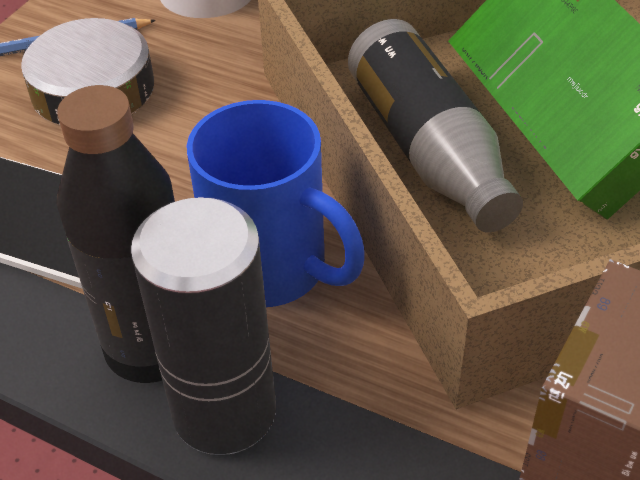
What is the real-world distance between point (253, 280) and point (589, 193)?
0.785 ft

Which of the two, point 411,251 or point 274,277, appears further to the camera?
point 274,277

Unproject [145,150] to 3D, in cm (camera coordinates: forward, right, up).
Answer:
(44.2, -7.8, 4.0)

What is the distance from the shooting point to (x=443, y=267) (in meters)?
0.471

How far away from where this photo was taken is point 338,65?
2.287ft

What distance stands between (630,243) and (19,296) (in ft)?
1.162

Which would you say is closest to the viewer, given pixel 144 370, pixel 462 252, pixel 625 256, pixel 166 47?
pixel 625 256

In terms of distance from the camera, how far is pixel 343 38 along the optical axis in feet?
2.258

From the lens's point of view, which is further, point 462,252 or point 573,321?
point 462,252

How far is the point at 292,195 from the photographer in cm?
49.8

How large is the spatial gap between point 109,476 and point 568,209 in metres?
0.918

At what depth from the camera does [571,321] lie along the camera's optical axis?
1.597ft

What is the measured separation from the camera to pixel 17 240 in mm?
582

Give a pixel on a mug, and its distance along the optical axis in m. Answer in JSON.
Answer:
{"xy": [280, 206], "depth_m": 0.499}

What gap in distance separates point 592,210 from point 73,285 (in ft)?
1.016

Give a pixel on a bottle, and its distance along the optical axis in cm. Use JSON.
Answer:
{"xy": [109, 220], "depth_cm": 43.4}

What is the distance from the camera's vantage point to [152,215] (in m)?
0.418

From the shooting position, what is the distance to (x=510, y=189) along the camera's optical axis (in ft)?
1.813

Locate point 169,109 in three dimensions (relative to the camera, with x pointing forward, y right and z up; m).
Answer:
(0.674, -0.103, 0.089)
